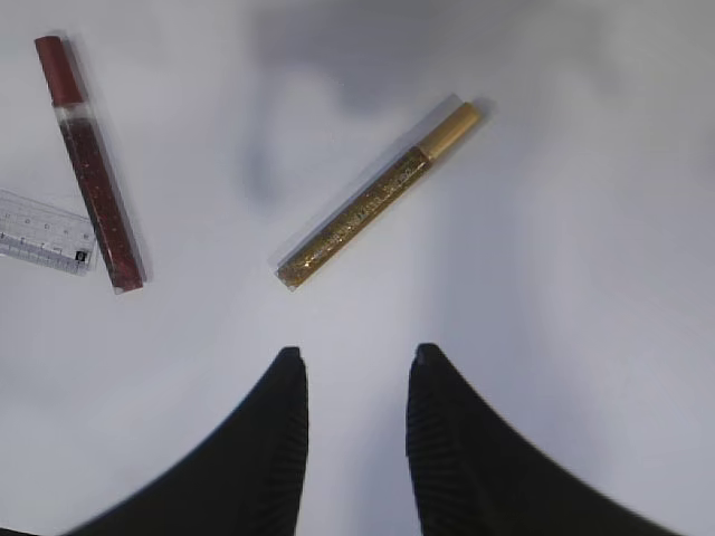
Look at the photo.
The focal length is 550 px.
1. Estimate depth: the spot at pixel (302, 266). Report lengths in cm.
about 28.5 centimetres
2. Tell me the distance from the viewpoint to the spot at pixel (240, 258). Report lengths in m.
about 0.296 metres
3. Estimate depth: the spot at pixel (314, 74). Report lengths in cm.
about 27.5 centimetres
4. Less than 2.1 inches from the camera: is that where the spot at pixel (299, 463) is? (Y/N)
N
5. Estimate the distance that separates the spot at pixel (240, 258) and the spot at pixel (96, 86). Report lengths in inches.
about 4.4 inches
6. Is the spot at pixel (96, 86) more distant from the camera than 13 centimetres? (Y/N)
Y
